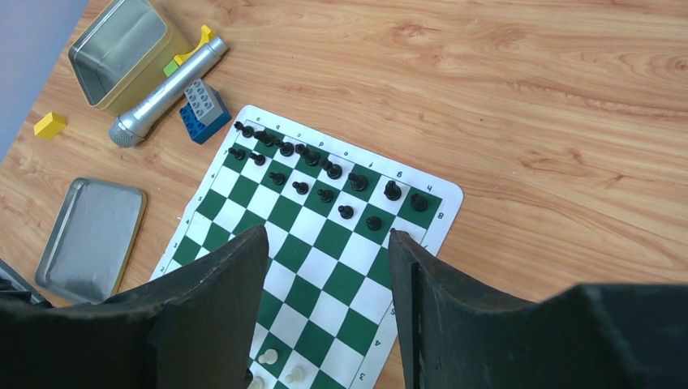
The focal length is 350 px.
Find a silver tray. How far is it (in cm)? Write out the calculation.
Location: (82, 265)
Opposite edges: (70, 299), (112, 183)
Size in the image = sqrt((112 - 70)**2 + (299 - 183)**2) = 123 px
Real size ~ 18.9 cm
Distance = focal length * real size / size in the image = 350 * 18.9 / 123 = 53.8 cm
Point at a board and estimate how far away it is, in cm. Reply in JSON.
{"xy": [325, 323], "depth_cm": 38.1}
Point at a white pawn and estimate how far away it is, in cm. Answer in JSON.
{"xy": [268, 358], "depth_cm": 38.5}
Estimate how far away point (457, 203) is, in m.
0.365
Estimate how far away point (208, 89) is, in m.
0.500
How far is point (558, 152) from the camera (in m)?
0.344
